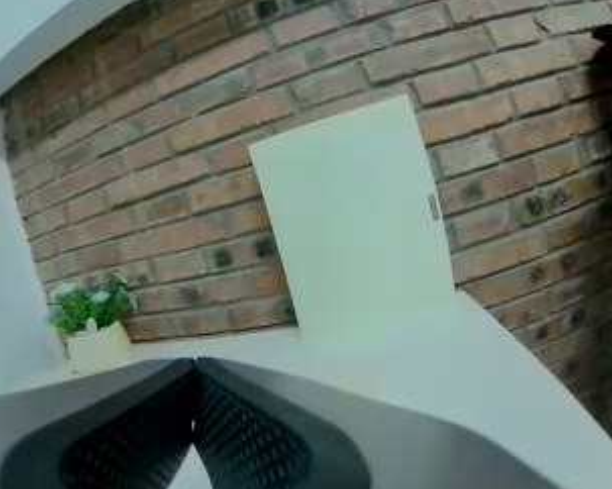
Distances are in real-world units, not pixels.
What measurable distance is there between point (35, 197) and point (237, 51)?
1.902 ft

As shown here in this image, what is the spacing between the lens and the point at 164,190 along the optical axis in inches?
20.50

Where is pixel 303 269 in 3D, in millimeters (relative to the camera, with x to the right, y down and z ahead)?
(-2, 38, 472)

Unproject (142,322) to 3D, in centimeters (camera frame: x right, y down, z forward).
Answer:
(-33.2, 17.4, 57.5)

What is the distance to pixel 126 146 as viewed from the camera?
19.83 inches

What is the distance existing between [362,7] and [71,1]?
500 mm

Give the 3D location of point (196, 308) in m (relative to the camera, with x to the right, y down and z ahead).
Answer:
(-0.204, 0.128, 0.565)

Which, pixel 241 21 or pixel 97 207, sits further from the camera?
pixel 97 207

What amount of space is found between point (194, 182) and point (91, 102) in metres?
0.300

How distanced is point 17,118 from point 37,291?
0.460m

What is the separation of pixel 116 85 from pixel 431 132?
59.1 centimetres

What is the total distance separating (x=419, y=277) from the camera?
466mm

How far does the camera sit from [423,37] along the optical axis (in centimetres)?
46.7

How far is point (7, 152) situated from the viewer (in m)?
0.502

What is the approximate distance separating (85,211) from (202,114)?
0.335 meters

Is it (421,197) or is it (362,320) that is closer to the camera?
(421,197)

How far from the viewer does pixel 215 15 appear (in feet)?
1.482

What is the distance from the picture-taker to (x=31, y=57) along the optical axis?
0.373m

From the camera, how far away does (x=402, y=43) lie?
46.8cm

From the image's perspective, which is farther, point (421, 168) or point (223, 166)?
point (223, 166)

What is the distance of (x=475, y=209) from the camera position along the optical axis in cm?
51.9
